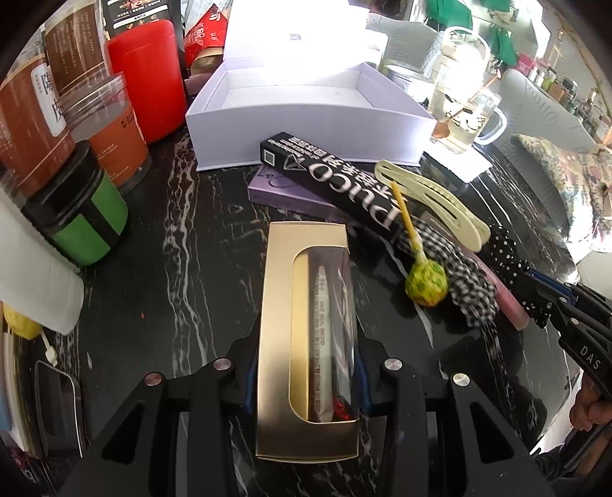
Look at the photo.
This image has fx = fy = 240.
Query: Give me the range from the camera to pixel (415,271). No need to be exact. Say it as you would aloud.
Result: One hundred twenty-nine millimetres.
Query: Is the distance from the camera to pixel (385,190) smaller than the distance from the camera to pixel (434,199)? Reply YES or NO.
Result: YES.
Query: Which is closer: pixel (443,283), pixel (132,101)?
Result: Pixel (443,283).
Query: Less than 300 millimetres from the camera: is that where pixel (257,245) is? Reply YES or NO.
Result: YES.
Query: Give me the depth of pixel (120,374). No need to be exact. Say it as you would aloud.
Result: One hundred one millimetres.
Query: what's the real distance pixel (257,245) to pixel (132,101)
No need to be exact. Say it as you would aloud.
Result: Two hundred sixteen millimetres.
